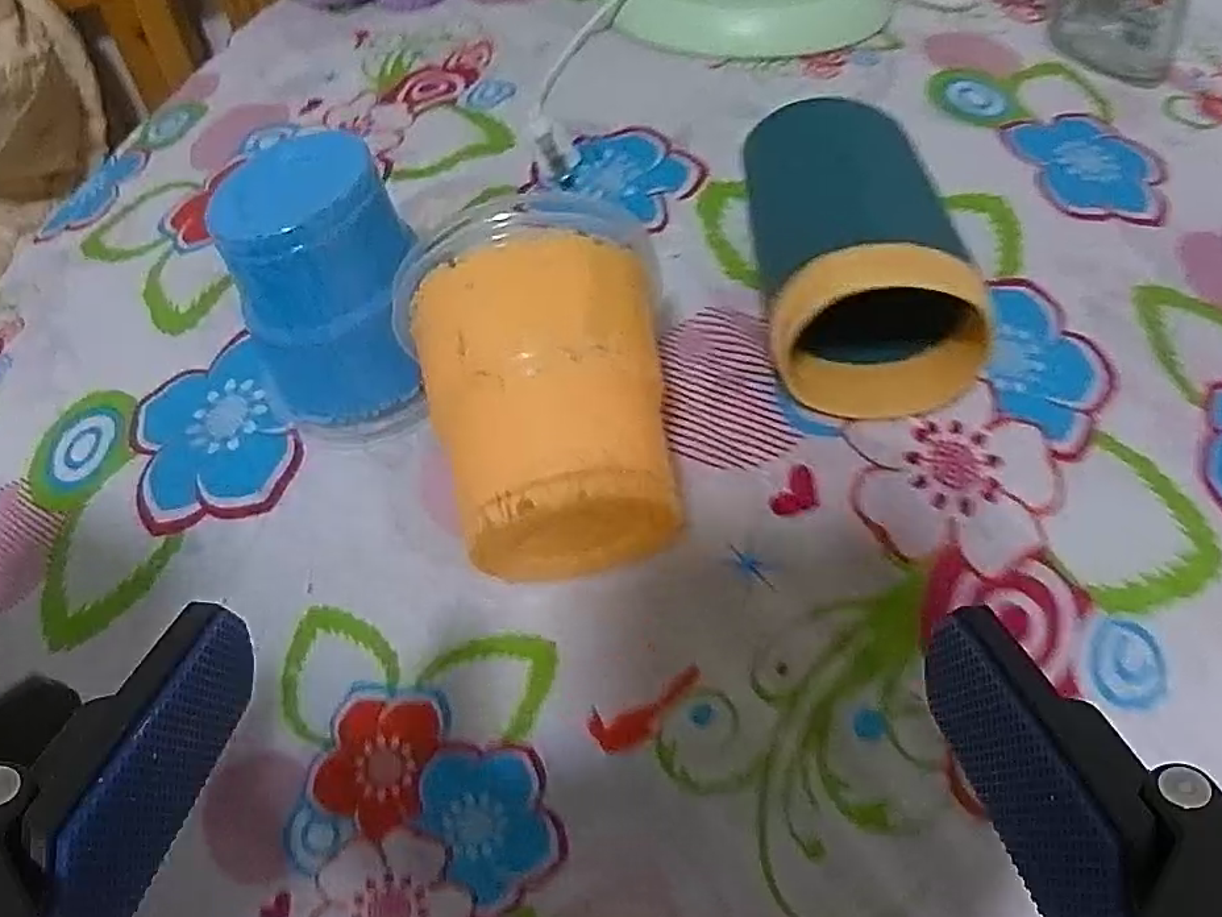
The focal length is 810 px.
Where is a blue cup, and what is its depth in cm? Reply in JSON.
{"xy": [304, 224], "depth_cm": 20.7}
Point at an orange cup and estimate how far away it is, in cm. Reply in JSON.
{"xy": [524, 307], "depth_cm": 19.4}
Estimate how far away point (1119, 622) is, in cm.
18.1
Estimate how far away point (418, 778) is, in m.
0.183
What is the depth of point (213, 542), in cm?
23.6
